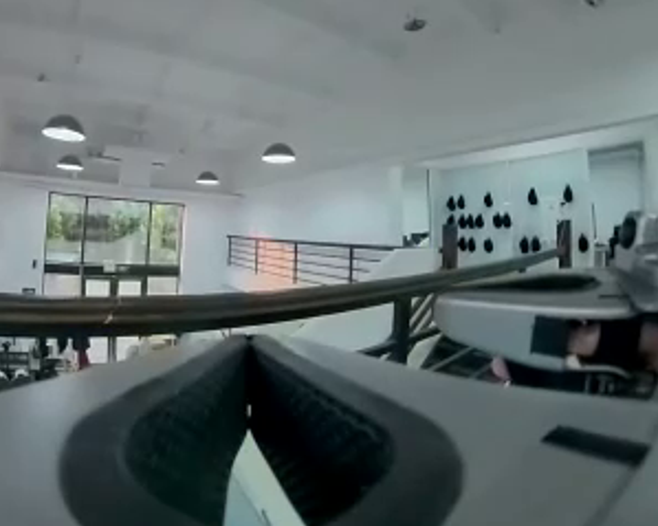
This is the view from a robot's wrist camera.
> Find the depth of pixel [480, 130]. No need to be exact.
Depth: 12 feet.
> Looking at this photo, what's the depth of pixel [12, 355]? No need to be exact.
About 15 feet.
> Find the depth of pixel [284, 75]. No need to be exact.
14 feet, roughly.
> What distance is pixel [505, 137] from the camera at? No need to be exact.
Somewhere near 12 feet.
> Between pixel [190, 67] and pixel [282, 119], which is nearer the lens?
Pretty sure it's pixel [190, 67].
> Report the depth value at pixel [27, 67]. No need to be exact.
Estimated at 9 feet.
